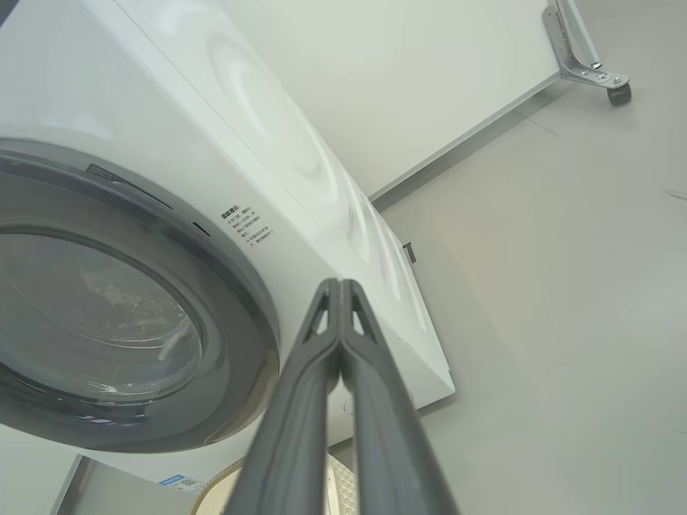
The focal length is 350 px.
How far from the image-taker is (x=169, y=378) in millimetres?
455

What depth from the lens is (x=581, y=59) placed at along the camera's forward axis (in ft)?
2.741

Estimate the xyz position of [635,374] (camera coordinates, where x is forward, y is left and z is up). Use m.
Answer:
(0.440, -0.355, -0.143)

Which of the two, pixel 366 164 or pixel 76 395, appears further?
pixel 366 164

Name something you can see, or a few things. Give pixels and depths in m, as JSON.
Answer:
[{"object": "door", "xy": [241, 335], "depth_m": 0.362}]

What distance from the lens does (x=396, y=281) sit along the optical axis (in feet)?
1.854

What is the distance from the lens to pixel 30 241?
32.8 centimetres

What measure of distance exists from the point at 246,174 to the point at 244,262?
0.284ft

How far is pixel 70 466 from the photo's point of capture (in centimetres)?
99.2

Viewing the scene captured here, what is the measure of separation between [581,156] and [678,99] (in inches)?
7.60

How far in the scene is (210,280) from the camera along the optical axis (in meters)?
0.316

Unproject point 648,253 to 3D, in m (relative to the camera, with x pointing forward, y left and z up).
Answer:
(0.528, -0.445, 0.006)

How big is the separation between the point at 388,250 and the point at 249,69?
0.370m

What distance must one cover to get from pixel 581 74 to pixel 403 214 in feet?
1.654

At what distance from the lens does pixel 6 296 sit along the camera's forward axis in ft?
1.231

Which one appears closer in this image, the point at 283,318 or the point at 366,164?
the point at 283,318

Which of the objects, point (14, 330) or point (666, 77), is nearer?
point (14, 330)

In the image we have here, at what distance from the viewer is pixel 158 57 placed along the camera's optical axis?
26.3 centimetres
